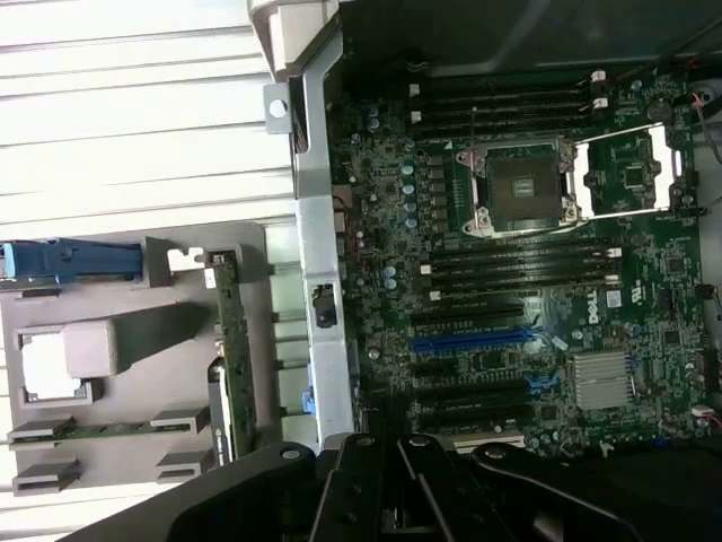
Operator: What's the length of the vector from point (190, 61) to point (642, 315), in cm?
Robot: I'd say 43 centimeters.
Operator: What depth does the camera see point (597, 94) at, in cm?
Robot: It's roughly 34 centimeters from the lens.
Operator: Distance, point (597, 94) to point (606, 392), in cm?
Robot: 23 centimeters or so.
